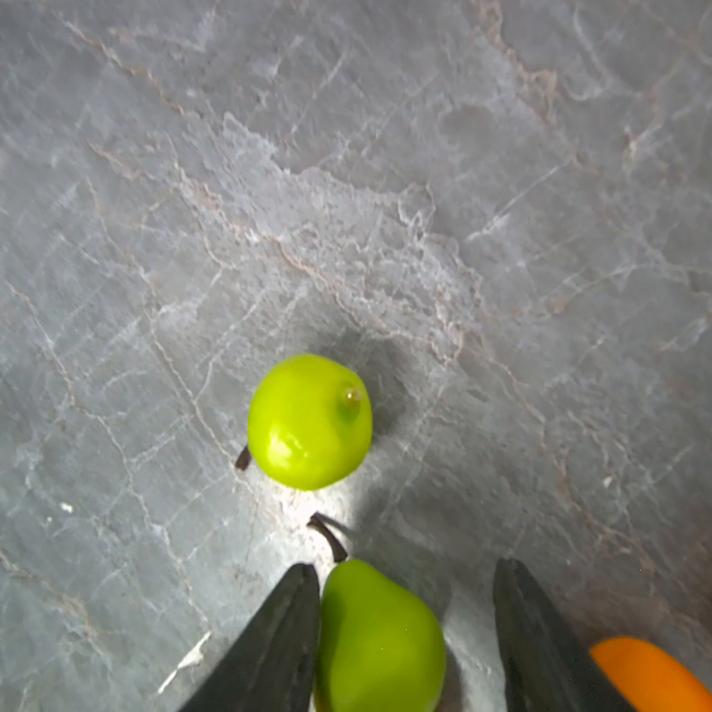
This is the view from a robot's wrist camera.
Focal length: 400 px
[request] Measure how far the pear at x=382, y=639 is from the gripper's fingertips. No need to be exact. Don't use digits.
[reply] twelve millimetres
